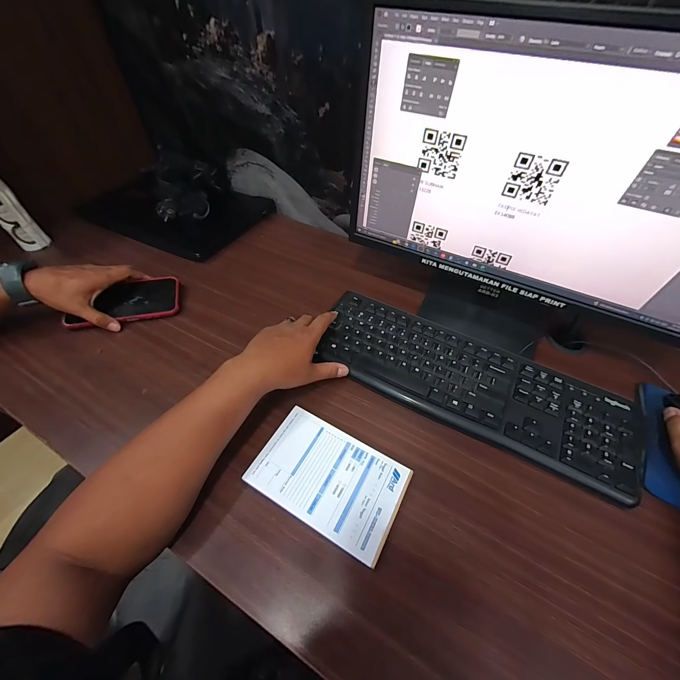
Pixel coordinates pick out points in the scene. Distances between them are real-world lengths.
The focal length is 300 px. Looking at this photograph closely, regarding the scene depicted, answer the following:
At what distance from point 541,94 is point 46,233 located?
0.884 meters

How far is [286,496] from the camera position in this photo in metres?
0.334

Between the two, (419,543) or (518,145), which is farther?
(518,145)

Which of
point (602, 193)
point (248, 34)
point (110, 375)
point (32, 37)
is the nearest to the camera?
point (602, 193)

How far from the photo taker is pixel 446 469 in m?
0.361

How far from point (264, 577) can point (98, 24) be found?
1.055m

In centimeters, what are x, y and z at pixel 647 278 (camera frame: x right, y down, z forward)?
(37.6, -7.5, 36.9)

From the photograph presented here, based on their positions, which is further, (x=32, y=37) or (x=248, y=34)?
(x=32, y=37)

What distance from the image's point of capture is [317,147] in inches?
23.78

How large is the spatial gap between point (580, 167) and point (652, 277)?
0.165 meters

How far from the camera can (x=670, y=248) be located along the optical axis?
1.115 ft

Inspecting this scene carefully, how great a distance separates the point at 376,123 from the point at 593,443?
486 mm

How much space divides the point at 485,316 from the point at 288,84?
53.9 centimetres

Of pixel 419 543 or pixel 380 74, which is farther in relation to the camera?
pixel 380 74

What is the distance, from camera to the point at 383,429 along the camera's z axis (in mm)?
393

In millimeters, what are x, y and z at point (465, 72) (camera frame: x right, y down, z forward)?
(135, -286, 326)

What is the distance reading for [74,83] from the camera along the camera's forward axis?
650 mm

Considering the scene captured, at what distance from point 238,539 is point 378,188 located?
48.4 cm

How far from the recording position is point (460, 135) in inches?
14.41

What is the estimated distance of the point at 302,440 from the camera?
0.376m

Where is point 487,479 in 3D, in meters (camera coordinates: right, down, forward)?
(0.172, 0.163, 0.352)

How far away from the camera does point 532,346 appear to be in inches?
18.33

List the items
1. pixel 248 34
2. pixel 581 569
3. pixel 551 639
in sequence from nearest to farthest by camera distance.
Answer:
pixel 551 639, pixel 581 569, pixel 248 34
